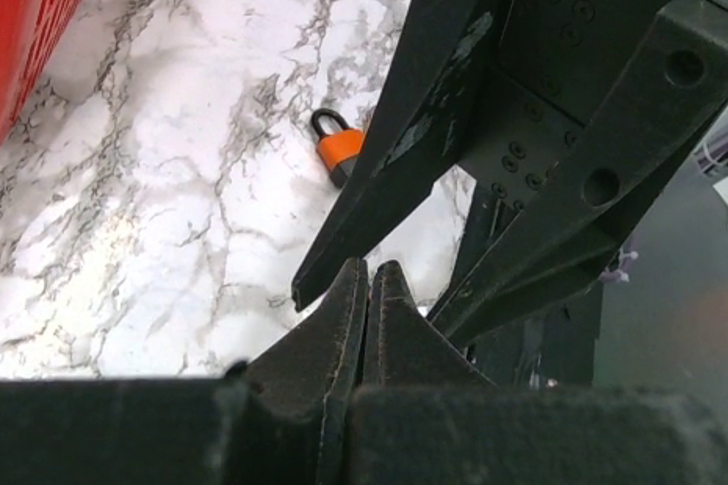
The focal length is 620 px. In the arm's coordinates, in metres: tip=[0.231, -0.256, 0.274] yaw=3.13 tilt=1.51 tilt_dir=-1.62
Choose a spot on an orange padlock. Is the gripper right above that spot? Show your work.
Orange padlock: at (338, 147)
Spot straight below the gripper: (158, 474)
Offset right in the image ~ 0.082 m
Offset up in the image ~ 0.249 m
Image right, in the arm's axes = (cos(yaw), sin(yaw)) = (cos(3.13), sin(3.13)) = (-1.000, 0.012)
Image up, in the arm's axes = (-sin(yaw), cos(yaw)) = (-0.012, -1.000)
Move = offset right * image right + offset up * image up = 0.082 * (-1.000, 0.012) + 0.249 * (-0.012, -1.000) = (-0.085, -0.248) m
Target = tip + move = (0.231, -0.256) + (-0.085, -0.248) = (0.146, -0.504) m
Distance to move = sqrt((-0.085)**2 + (-0.248)**2) = 0.262 m
Lined up (within 0.02 m)? 0.262 >= 0.02, so no
